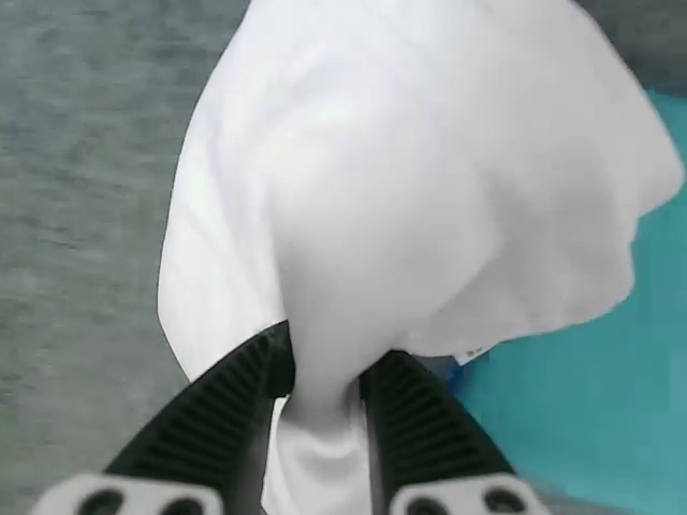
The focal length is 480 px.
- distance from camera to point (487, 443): 0.088 m
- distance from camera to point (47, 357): 0.242 m
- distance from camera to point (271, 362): 0.113 m
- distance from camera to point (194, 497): 0.070 m
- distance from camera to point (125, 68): 0.212 m
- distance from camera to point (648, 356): 0.203 m
